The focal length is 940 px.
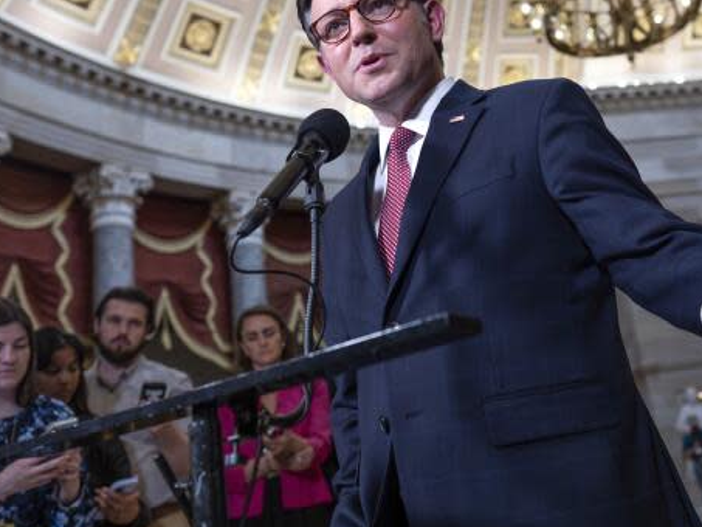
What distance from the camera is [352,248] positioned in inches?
72.7

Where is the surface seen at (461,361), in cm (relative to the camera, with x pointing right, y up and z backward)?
(18, -16, -150)

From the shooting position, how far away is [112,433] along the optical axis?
4.98 ft

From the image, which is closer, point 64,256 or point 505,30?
point 64,256

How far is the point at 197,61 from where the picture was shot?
1605 centimetres

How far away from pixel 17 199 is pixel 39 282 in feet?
4.05

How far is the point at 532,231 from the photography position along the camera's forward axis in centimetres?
153

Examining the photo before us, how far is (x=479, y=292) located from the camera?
1.52 m

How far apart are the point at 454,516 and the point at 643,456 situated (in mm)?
300

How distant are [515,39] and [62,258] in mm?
9454

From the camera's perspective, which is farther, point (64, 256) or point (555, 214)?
point (64, 256)

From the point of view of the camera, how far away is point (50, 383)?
4382 millimetres

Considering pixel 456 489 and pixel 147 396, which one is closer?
pixel 456 489

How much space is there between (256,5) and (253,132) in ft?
7.32

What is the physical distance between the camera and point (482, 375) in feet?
4.83

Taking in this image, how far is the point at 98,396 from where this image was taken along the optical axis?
4720 mm

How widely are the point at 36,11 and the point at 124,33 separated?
4.67ft

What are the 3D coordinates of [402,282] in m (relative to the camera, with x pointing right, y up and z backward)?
(0.09, -0.03, -1.61)

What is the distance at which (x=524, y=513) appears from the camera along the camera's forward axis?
54.0 inches

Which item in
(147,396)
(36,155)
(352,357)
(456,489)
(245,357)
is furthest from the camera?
(36,155)

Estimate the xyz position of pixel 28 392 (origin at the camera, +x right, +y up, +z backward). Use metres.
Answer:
(-1.14, -0.46, -3.57)

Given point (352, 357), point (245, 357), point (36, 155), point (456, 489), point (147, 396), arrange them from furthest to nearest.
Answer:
point (36, 155) → point (245, 357) → point (147, 396) → point (456, 489) → point (352, 357)

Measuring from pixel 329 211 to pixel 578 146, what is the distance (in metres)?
0.72
